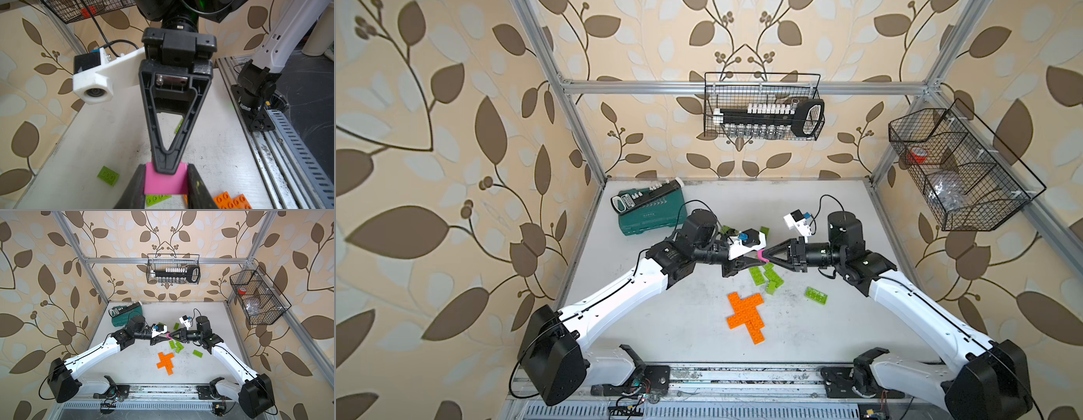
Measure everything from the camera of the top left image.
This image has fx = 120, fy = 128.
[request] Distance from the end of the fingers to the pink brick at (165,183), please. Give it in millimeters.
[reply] 13
